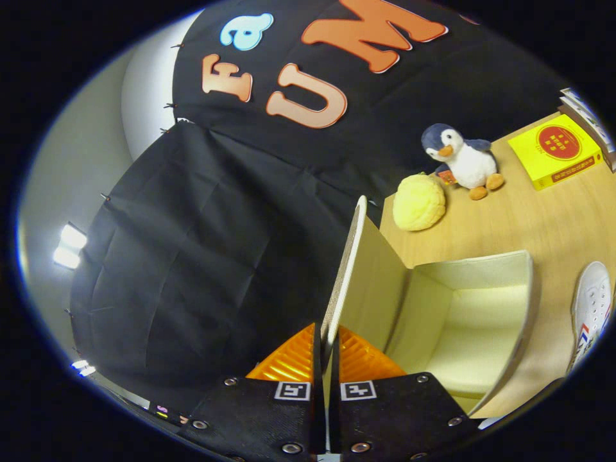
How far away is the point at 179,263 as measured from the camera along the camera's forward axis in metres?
0.830

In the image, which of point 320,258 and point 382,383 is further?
point 320,258

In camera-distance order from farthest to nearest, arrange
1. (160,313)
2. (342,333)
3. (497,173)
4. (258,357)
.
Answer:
1. (258,357)
2. (160,313)
3. (497,173)
4. (342,333)

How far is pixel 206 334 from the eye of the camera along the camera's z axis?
775 millimetres

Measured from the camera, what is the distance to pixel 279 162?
3.598 ft

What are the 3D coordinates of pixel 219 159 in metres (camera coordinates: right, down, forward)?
(-0.492, -0.453, 1.032)

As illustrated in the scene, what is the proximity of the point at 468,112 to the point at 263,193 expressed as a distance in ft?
3.366

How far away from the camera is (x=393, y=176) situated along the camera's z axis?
0.943m

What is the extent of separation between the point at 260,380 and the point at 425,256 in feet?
1.792

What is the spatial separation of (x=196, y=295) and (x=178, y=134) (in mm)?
1071

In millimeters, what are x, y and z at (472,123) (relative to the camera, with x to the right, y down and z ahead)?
(527, -421, 441)

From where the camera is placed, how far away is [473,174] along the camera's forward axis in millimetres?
362

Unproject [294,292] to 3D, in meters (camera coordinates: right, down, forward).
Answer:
(-0.072, 0.350, 0.999)

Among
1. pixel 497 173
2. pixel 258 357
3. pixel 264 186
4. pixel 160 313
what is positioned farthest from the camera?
pixel 264 186

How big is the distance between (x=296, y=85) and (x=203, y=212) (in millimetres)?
773

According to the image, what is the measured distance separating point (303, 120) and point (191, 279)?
942 millimetres

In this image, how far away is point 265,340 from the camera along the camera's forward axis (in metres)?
0.877

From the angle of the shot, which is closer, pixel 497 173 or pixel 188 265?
pixel 497 173

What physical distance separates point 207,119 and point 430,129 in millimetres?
1143

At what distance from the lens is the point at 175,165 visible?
3.123 feet

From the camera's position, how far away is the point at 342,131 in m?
0.794

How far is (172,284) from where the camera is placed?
785mm
